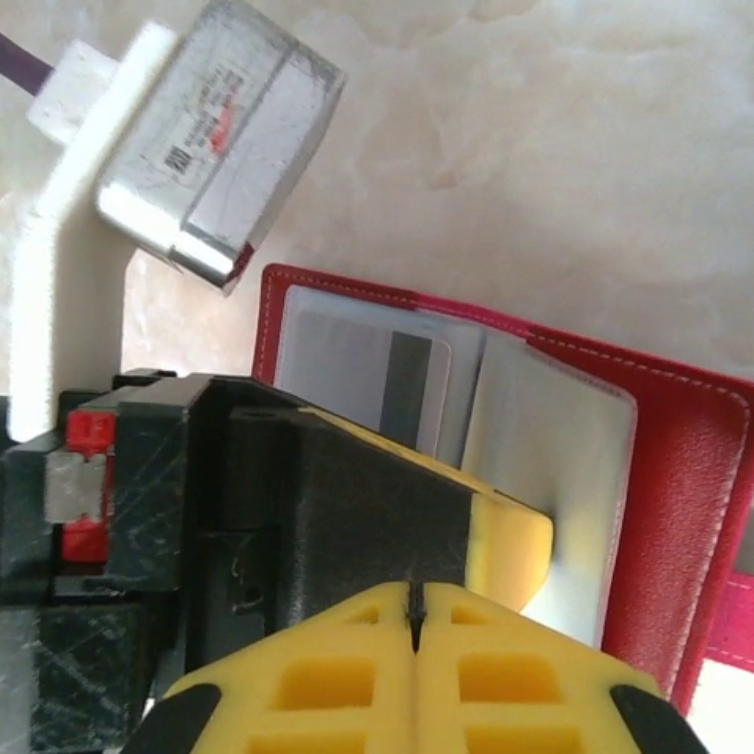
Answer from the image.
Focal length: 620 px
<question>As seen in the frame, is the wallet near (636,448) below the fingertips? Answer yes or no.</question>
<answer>no</answer>
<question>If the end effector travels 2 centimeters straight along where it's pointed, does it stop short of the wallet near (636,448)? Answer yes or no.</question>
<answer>yes</answer>
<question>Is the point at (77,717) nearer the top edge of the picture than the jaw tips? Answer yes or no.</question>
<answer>no</answer>
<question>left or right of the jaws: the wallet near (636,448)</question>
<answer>right</answer>
